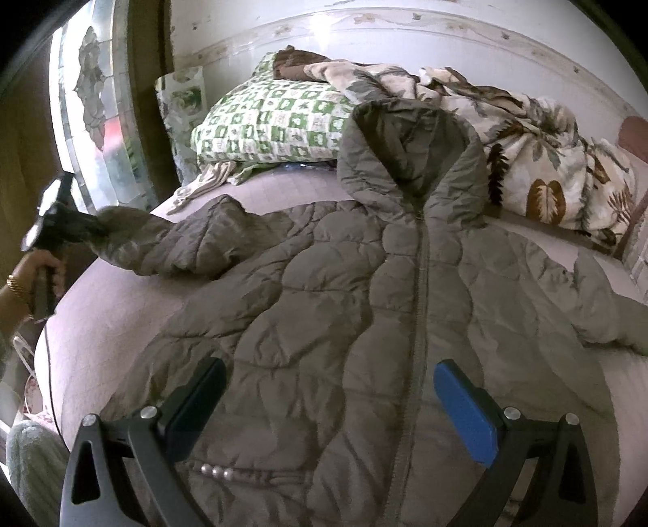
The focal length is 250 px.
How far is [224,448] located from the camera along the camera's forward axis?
0.444ft

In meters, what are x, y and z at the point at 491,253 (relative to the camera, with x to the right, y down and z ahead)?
(0.231, -0.044, 0.295)

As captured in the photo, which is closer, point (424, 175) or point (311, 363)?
point (311, 363)

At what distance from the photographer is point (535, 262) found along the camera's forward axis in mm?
278

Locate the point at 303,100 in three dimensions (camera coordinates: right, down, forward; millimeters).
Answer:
(-53, -397, 427)

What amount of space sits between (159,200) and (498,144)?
1.183 m

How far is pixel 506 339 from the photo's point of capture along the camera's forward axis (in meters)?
0.196

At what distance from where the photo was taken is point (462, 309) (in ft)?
0.757

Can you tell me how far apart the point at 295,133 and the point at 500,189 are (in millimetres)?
464

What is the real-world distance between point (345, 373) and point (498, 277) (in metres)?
0.230

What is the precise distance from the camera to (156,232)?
0.309 m

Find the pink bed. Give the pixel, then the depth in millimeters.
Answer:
(113,307), 272 millimeters

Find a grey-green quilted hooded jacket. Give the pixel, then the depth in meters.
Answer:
[324, 292], 0.249 meters

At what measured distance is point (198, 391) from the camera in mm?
77

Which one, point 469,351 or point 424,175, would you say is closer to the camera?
point 469,351

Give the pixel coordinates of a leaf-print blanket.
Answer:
(534, 170)

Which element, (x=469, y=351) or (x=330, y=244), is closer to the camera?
(x=469, y=351)

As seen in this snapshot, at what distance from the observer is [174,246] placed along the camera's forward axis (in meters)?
0.290

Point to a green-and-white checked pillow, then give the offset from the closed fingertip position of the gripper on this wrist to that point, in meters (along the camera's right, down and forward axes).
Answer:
(267, 121), offset (-0.138, -0.405, 0.333)

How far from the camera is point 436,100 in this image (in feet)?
1.395

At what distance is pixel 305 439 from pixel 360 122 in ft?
1.541
